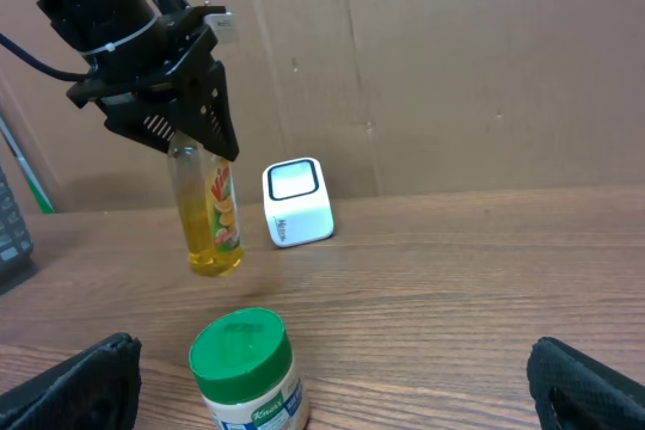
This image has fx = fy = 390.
How far ahead, along the approach direction, is the bottle from the gripper fingers? Tell me briefly. Approx. 239 mm.
need to line the fingers up with the scanner, which way, left or right? Tell me briefly. Left!
If I wanted my jaws lined up with the bottle, how far would I slide sideways? Tell me briefly. Estimate: 122 mm to the left.
would 300 mm of forward travel leave the gripper short of the scanner
Answer yes or no. yes
